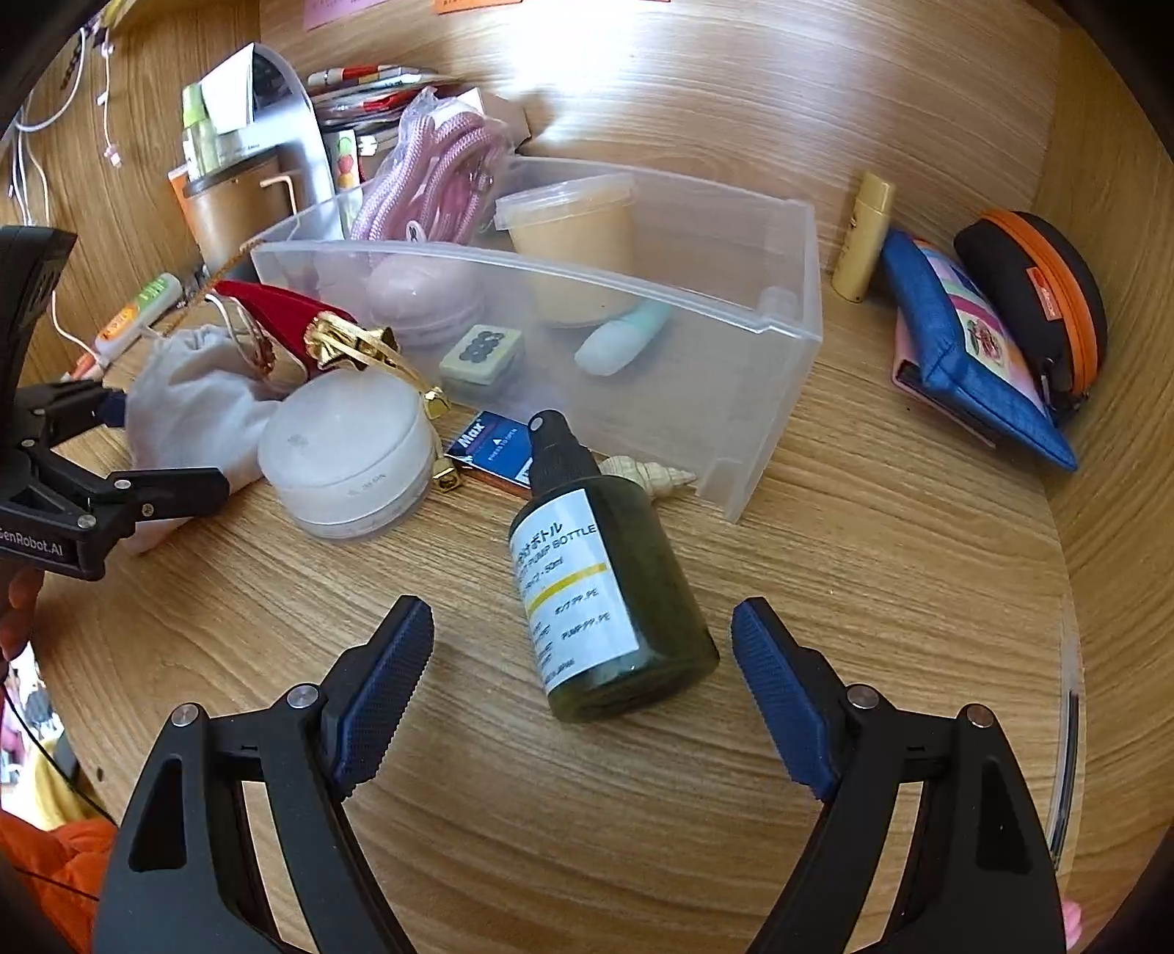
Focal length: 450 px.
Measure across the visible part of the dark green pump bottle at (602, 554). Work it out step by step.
Actual size ~ 3.8 cm
Edge pixels: (518, 589), (665, 530)
Apparent size = sqrt((665 - 518)**2 + (589 - 530)**2) = 158 px
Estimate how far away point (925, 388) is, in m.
0.170
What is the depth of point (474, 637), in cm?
12.6
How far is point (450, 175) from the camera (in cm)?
20.7
